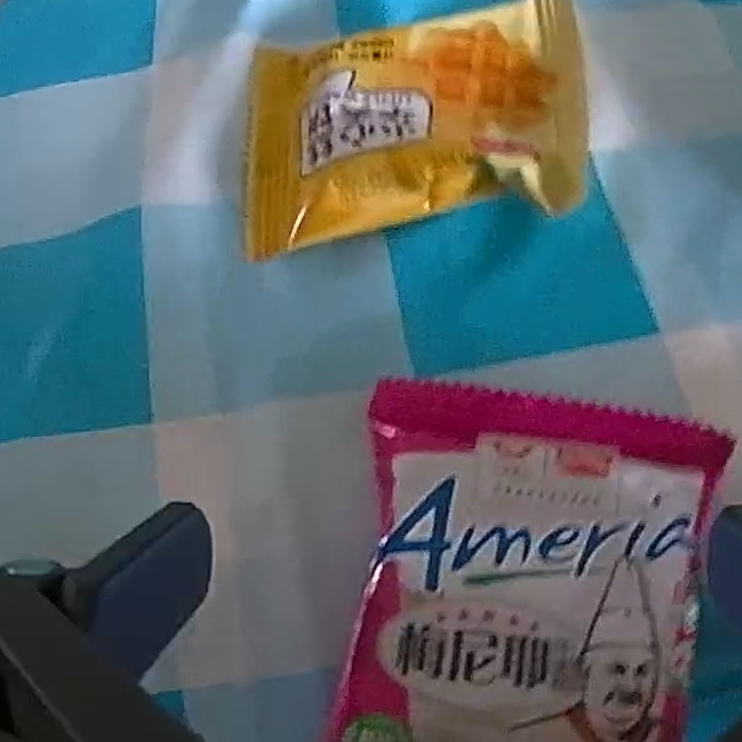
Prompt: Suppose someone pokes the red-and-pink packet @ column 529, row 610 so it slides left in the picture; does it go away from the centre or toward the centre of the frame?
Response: toward the centre

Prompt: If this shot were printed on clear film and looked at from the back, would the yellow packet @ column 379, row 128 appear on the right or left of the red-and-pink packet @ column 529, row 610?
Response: right

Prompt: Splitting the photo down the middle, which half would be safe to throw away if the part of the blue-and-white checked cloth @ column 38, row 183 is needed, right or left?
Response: right

